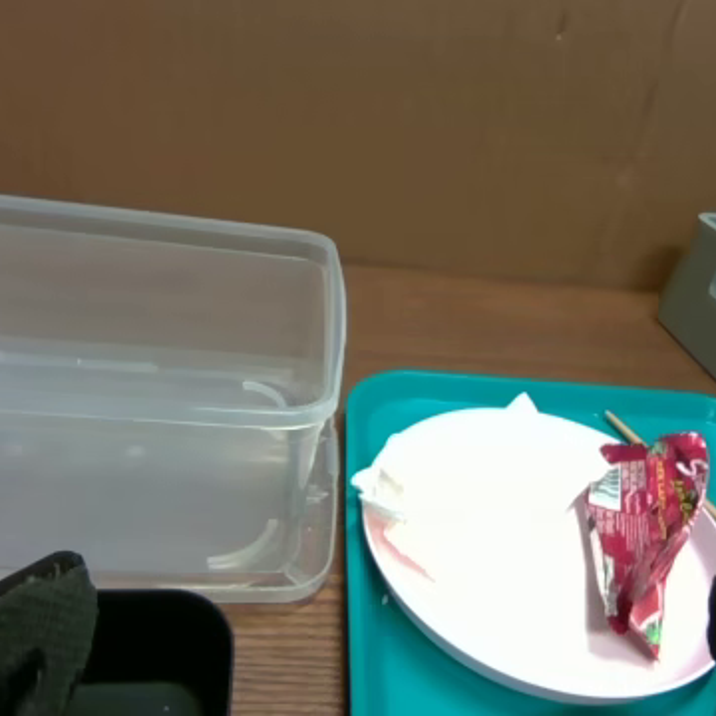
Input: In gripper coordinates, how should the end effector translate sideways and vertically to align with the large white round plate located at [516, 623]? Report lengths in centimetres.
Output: right 4.9 cm, down 15.9 cm
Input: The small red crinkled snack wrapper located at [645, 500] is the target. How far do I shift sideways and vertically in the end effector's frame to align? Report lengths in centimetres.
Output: right 12.5 cm, down 14.2 cm
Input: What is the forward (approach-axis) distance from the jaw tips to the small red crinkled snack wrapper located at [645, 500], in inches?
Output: approx. 7.9 in
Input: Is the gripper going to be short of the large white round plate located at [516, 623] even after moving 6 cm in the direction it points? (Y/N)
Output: Y
